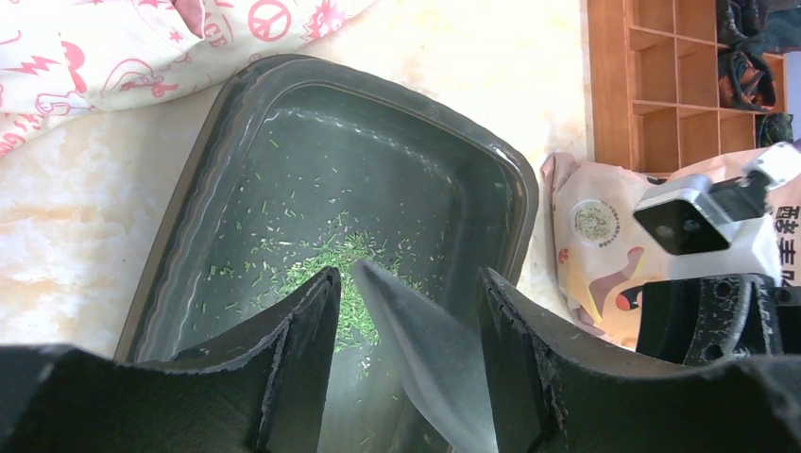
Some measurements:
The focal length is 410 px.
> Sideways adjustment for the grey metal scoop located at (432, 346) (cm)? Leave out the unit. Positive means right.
1.0
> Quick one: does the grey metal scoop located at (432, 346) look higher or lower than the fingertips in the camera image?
lower
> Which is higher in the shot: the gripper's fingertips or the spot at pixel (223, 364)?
the gripper's fingertips
